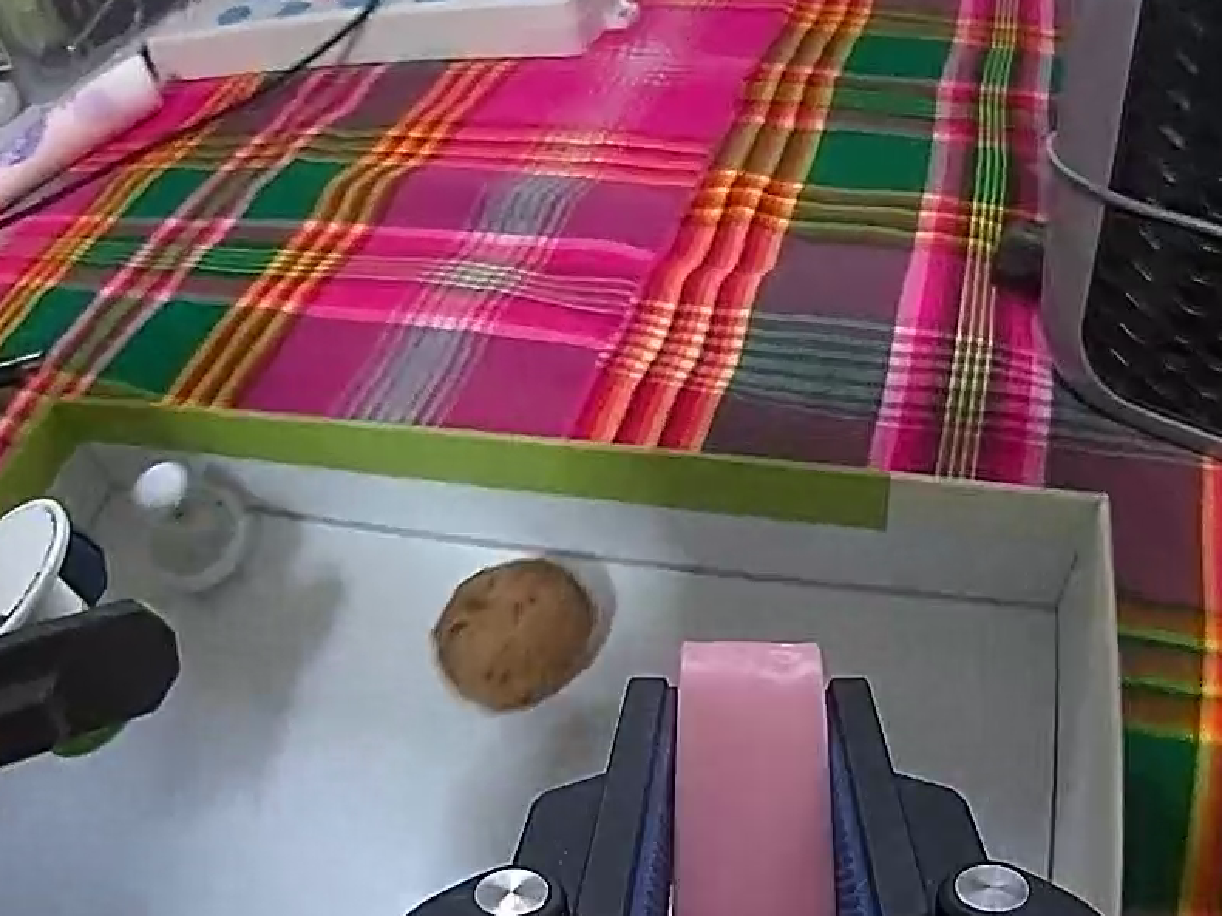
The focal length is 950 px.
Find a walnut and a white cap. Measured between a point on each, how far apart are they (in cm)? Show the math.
Walnut: at (521, 632), depth ≈ 15.9 cm
White cap: at (164, 490), depth ≈ 17.4 cm
Gap across the image ≈ 8.7 cm
Depth gap = 17.4 − 15.9 = 1.5 cm
Straight-line distance = √(gap across the image² + depth gap²) = √(8.7² + 1.5²) = 8.8 cm
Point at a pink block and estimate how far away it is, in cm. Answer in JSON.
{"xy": [753, 825], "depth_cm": 10.1}
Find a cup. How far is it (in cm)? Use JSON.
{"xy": [3, 570], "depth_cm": 11.7}
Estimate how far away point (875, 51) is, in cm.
33.3
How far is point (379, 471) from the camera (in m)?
0.185
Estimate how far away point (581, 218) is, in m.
0.270
